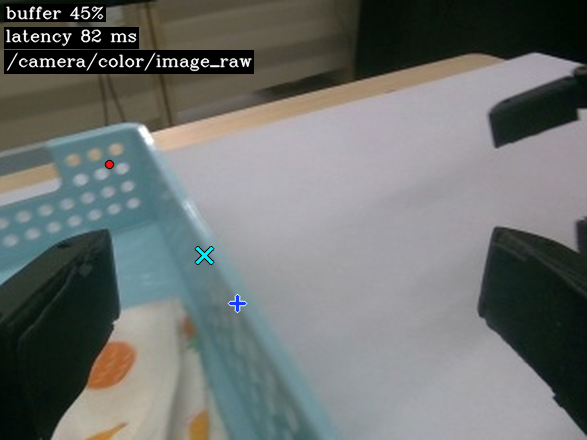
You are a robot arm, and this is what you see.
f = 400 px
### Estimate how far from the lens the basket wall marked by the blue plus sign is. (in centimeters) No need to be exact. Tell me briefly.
15 centimetres from the camera.

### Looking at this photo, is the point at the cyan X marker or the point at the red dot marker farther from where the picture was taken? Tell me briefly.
The point at the red dot marker is farther.

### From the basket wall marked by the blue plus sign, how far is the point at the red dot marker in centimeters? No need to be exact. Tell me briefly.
About 19 centimetres.

